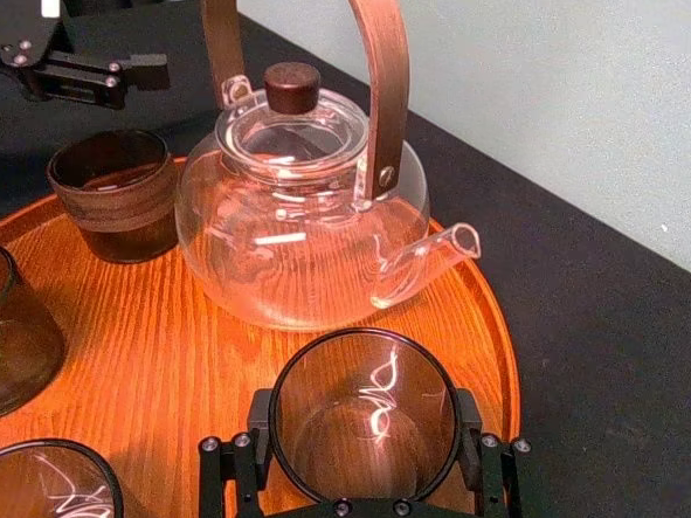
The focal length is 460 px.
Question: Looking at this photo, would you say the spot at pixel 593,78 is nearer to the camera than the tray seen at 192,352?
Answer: No.

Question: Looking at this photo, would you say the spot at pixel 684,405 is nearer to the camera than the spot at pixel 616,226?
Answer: Yes.

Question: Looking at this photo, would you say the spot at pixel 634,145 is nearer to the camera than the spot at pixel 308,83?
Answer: No.

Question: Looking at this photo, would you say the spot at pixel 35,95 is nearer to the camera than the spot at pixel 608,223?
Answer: Yes.

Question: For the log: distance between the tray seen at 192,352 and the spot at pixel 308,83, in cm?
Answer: 15.0 cm.

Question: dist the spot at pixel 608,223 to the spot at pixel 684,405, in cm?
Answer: 14.9 cm.

